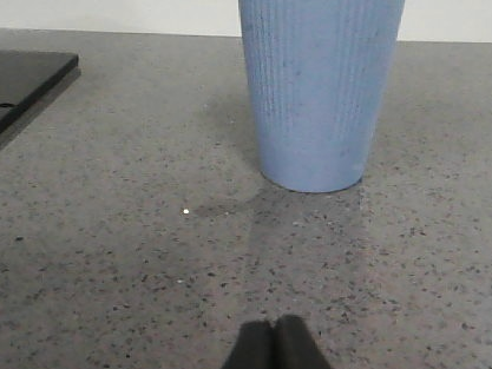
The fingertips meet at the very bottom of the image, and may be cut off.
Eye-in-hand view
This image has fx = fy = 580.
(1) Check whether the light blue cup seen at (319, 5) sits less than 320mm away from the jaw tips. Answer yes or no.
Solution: yes
